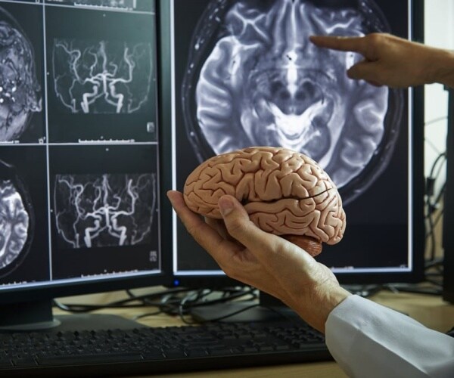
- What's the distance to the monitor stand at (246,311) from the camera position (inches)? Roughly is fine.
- 61 inches
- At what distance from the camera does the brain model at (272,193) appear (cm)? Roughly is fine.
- 122 centimetres
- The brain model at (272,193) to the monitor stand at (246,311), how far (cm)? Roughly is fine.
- 37 centimetres
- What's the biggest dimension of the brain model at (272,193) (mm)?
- 159 millimetres
